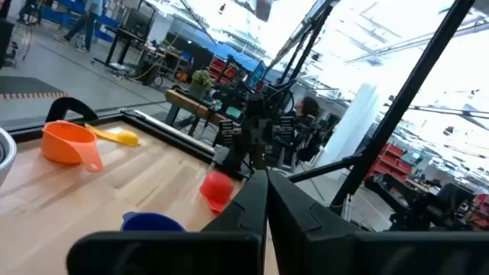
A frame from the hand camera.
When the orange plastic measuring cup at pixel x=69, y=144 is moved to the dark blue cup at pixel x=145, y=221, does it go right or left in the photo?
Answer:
Right
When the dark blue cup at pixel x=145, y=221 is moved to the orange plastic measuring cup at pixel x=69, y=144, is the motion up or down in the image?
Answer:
Up
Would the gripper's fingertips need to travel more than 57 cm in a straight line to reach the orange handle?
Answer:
No
